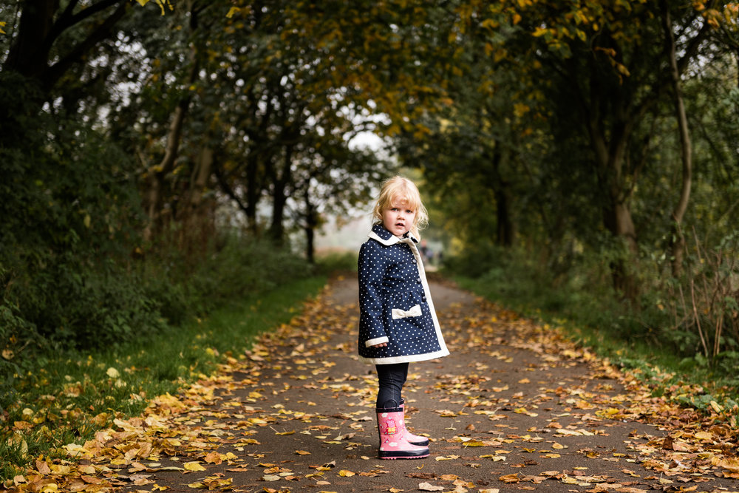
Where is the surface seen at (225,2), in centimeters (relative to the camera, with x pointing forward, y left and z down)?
(959, 211, -356)

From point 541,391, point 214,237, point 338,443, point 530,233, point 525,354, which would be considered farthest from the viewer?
point 530,233

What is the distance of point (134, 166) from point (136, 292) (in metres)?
1.82

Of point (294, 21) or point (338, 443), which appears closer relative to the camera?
point (338, 443)

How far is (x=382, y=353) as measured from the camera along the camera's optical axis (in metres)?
4.47

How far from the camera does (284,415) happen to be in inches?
226

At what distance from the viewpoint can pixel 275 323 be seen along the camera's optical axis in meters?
10.9

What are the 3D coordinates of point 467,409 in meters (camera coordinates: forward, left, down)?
(5.90, -0.88, 1.47)

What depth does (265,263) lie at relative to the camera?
16828 mm

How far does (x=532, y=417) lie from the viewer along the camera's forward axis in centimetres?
559

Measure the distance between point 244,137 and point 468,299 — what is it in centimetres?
930

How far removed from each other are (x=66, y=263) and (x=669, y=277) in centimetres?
741

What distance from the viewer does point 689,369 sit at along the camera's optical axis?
7195mm

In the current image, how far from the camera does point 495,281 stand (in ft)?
69.0

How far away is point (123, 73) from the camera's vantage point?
14031mm

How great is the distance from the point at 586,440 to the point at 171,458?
296 centimetres

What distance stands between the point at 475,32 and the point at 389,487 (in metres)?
7.83

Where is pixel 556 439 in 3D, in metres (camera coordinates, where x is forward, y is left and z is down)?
(4.89, -1.39, 1.44)

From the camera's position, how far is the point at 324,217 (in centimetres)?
3259

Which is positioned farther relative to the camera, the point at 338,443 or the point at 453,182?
the point at 453,182

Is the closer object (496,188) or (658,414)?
(658,414)

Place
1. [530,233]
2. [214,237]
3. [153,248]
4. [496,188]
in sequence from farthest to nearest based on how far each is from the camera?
[496,188], [530,233], [214,237], [153,248]

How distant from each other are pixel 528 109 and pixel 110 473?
10154 mm
